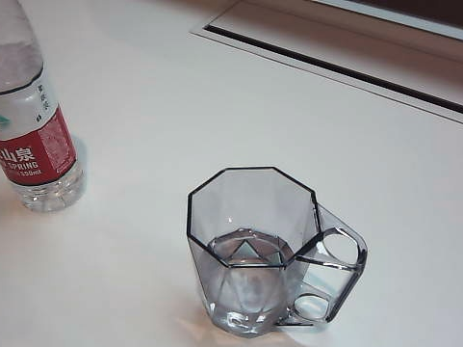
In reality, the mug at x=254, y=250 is 9.7 centimetres wide.
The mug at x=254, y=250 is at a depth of 33.4 centimetres.
